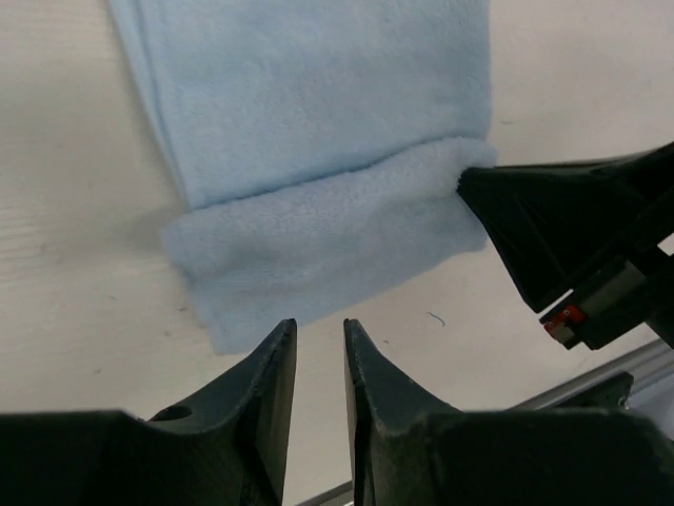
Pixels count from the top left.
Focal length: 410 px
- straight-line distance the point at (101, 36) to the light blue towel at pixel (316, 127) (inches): 3.6
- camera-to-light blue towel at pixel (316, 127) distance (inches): 7.6
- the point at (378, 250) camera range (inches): 8.3
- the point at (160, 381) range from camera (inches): 8.6
